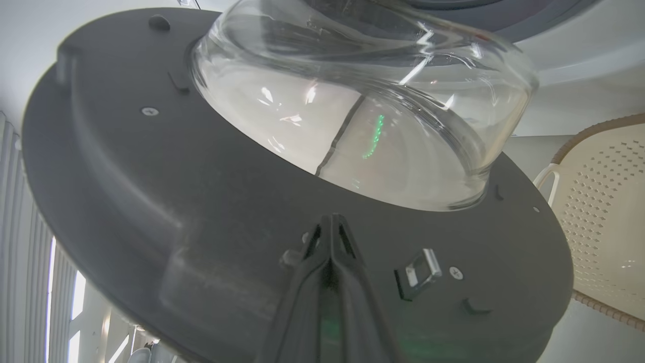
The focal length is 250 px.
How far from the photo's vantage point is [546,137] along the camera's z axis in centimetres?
52.9

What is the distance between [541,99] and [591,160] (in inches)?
4.36

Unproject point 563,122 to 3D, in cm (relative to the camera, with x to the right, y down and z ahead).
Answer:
(40.8, -9.9, 40.2)

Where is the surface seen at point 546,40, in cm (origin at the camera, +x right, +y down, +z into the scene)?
(24.4, -15.4, 25.7)

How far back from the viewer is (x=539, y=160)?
535 mm

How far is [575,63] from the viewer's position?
270 mm

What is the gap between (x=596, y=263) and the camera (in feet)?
1.14

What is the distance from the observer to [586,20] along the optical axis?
0.693ft

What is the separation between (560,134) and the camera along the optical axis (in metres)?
0.46

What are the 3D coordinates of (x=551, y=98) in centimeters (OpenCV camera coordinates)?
(32.8, -11.9, 34.1)

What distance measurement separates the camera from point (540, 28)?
0.25 metres

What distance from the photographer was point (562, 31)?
236 mm

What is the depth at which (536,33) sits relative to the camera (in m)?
0.26
